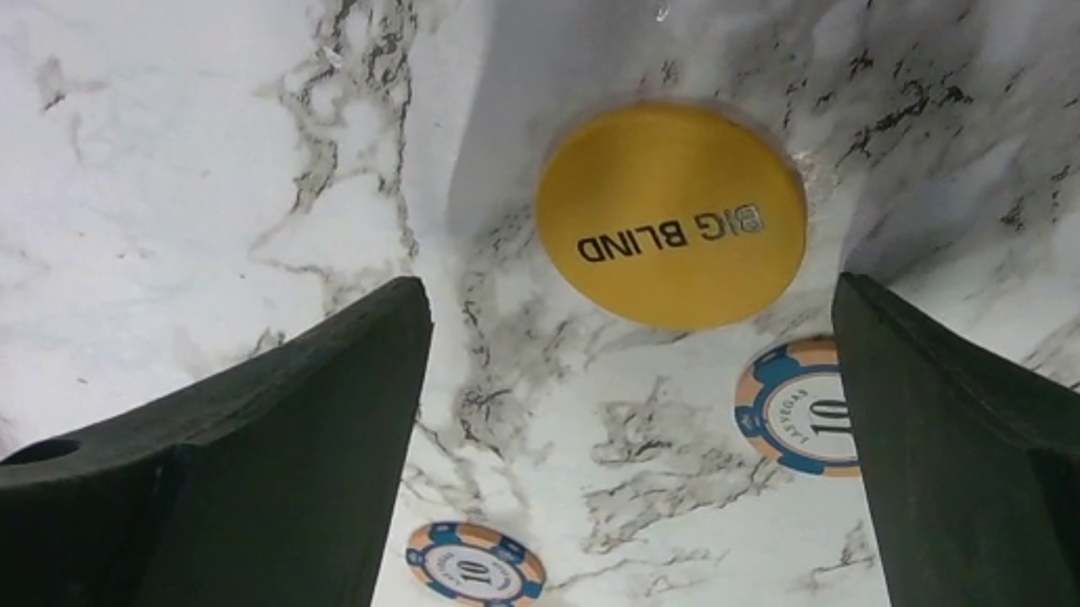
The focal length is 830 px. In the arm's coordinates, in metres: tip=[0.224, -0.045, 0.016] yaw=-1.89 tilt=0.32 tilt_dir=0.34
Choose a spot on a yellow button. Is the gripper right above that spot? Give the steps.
Yellow button: pixel (670, 212)
Spot straight below the gripper: (635, 281)
Offset right in the image ≈ 0.007 m
Offset up in the image ≈ 0.017 m
Image right, in the arm's axes = (cos(yaw), sin(yaw)) = (cos(-1.89), sin(-1.89)) = (-0.314, -0.949)
Image up, in the arm's axes = (-sin(yaw), cos(yaw)) = (0.949, -0.314)
Move = offset right × image right + offset up × image up = 0.007 × (-0.314, -0.949) + 0.017 × (0.949, -0.314) = (0.014, -0.012) m
Target = tip + move = (0.224, -0.045) + (0.014, -0.012) = (0.238, -0.057) m
Distance to move = √(0.014² + (-0.012)²) = 0.018 m
Lined up (within 0.02 m)? 0.018 < 0.02, so yes
